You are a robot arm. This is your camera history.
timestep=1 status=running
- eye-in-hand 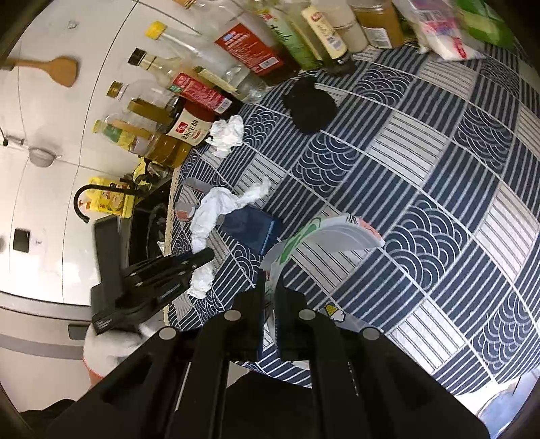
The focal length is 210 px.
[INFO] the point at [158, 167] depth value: 52.3 cm
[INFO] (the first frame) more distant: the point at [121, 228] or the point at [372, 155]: the point at [121, 228]
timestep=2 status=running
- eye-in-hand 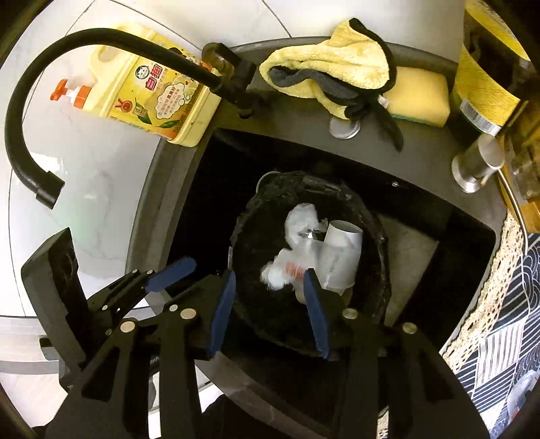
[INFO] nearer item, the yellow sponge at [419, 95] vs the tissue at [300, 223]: the yellow sponge
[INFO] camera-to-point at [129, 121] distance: 20.9 cm
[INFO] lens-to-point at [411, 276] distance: 28.8 cm
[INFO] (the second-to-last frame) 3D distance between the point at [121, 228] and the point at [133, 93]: 69.4 cm
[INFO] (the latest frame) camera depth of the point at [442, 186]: 14.0 cm
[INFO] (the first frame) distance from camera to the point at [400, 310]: 15.9 cm
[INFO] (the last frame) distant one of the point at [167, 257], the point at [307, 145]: the point at [167, 257]
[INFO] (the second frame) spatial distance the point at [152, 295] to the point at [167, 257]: 11.1 cm
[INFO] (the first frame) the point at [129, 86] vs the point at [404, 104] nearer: the point at [404, 104]
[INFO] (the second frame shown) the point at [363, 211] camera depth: 22.5 cm
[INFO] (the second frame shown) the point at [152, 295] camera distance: 36.8 cm
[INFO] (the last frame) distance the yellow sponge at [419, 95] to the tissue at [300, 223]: 24.3 cm
